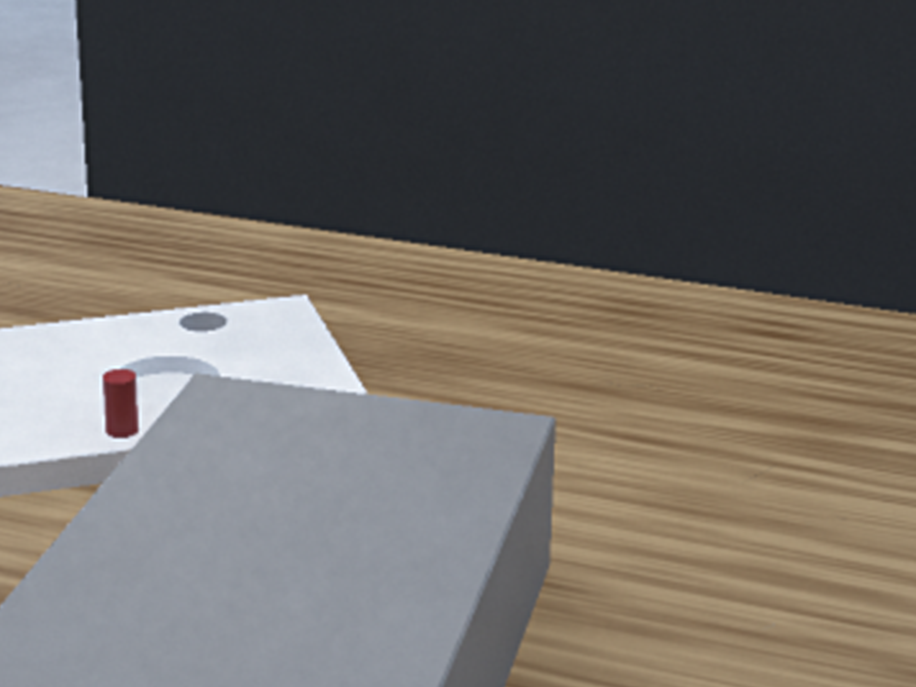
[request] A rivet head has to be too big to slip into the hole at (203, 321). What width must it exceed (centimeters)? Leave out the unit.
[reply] 1.7
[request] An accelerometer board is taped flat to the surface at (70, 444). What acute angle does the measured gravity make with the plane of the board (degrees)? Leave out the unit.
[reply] 88
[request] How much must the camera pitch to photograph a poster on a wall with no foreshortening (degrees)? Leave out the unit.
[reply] 25
